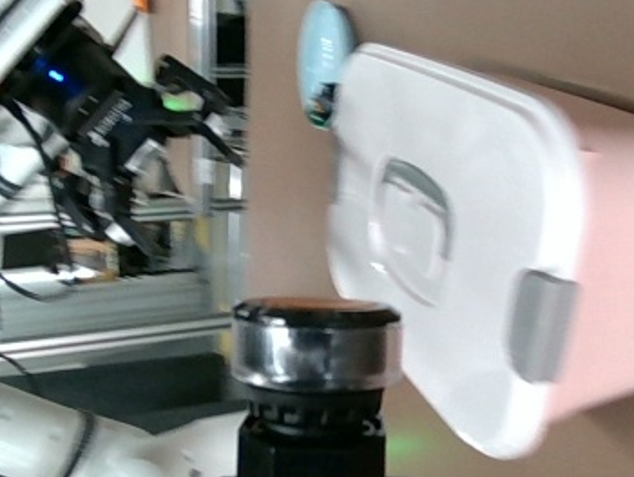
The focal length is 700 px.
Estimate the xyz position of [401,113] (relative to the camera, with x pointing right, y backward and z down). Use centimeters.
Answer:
(6.2, -51.6, -9.1)

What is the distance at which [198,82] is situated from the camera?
0.615 m

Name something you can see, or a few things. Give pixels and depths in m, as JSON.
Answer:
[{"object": "switch", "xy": [310, 427], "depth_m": 0.136}, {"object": "box", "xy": [506, 263], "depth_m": 0.400}]

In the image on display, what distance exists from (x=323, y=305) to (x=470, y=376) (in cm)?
32.7

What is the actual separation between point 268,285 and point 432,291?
3.329 ft

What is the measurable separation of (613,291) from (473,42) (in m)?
0.372

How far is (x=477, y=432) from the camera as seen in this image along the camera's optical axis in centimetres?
44.3

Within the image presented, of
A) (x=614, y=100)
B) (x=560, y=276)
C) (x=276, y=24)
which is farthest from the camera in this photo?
(x=276, y=24)

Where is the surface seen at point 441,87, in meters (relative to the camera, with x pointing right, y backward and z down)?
(0.082, -0.459, -0.098)

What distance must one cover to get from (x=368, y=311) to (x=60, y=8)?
0.477 meters

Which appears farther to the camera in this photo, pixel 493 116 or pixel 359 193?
pixel 359 193

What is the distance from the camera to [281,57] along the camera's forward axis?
128.1 cm

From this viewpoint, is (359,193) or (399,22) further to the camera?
(399,22)

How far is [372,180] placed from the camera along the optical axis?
57.2 cm

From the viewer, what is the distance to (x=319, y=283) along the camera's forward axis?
1.187m

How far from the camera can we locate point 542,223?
1.205ft

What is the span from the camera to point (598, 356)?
1.383 feet

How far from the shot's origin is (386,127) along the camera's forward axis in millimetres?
540
